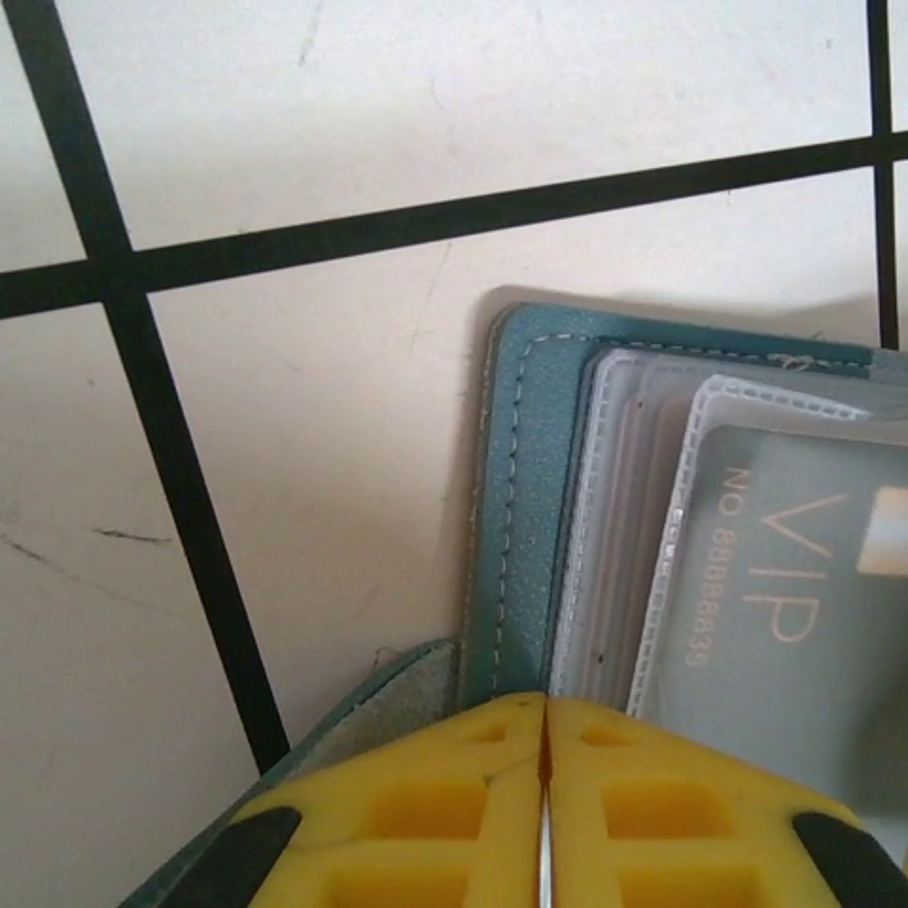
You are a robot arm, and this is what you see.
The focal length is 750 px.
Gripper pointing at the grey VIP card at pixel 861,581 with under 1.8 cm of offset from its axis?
Nope
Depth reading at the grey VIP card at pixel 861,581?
9.2 cm
